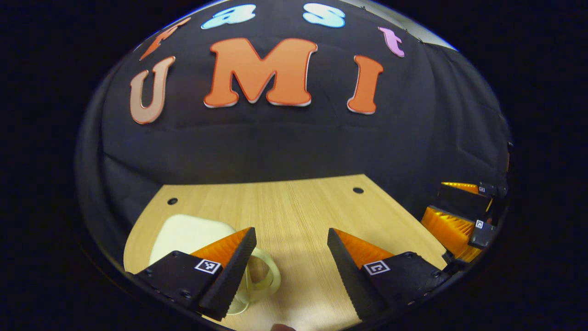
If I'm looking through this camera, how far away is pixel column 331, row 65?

~43.1 cm

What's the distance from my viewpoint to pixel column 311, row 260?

~35.0 cm

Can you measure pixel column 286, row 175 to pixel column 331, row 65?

~61.3 cm

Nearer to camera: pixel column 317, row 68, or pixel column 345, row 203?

Pixel column 317, row 68

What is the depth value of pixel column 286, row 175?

~72.6 cm

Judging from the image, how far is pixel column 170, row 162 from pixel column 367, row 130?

~97.4 cm

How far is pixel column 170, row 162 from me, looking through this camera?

~51.9 cm

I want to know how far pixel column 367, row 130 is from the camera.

~63.7 cm

